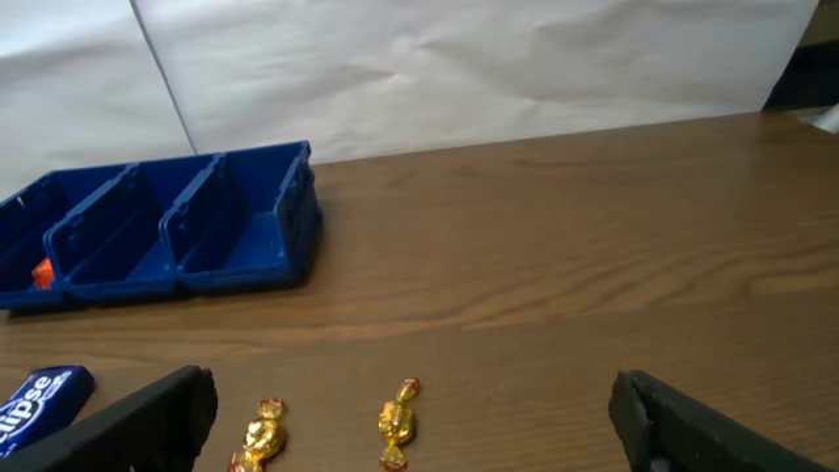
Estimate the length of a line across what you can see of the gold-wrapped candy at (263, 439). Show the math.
True size ≈ 2.4 cm
Edge pixels: (246, 431), (280, 448)
Size in the image = √((280 − 246)² + (448 − 431)²) = 38 px
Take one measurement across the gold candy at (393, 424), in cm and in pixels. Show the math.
True size ≈ 2.1 cm
Edge pixels: (379, 423), (414, 426)
Size in the image = √((414 − 379)² + (426 − 423)²) = 35 px
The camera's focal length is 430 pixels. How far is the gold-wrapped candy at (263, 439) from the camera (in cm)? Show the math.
Distance from the camera = focal length × true size / size in the image = 430 × 2.4 / 38 = 27.2 cm
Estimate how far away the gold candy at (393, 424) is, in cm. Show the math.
Distance from the camera = focal length × true size / size in the image = 430 × 2.1 / 35 = 25.8 cm
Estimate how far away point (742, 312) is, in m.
0.309
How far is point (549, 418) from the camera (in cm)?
25.9
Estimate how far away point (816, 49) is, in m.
0.673
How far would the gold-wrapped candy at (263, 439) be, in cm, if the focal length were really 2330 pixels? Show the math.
Distance from the camera = focal length × true size / size in the image = 2330 × 2.4 / 38 = 147.2 cm
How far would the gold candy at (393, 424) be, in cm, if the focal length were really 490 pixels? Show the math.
Distance from the camera = focal length × true size / size in the image = 490 × 2.1 / 35 = 29.4 cm
